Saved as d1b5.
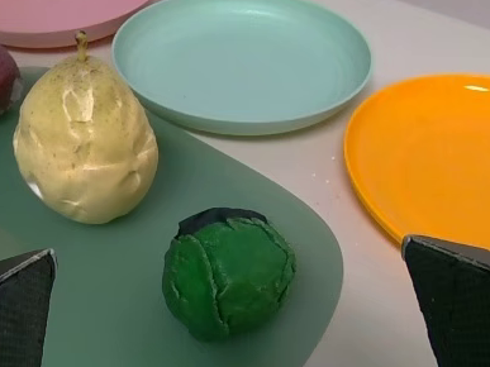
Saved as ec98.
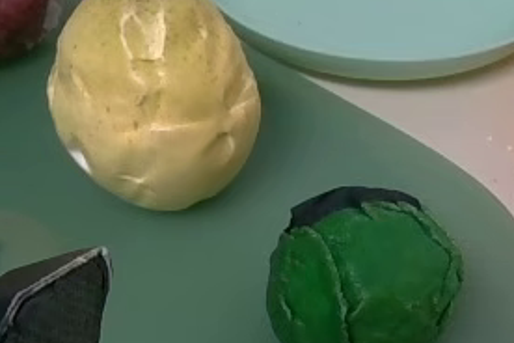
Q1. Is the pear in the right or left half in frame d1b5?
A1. Left

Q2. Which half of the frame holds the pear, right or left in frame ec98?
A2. Left

